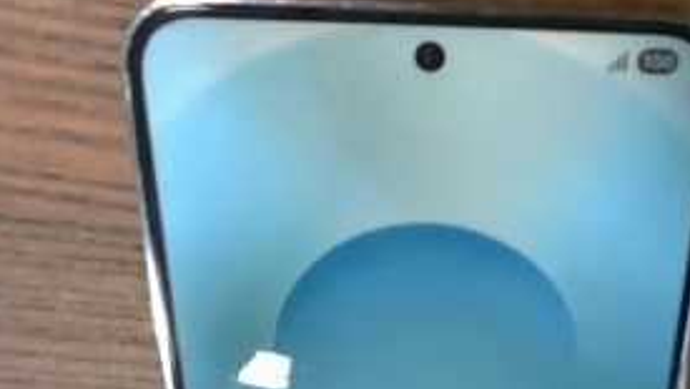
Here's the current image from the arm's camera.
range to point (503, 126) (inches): 3.8
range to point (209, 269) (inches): 4.3
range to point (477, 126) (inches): 3.8
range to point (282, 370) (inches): 4.5
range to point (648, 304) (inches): 4.0
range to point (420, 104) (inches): 3.8
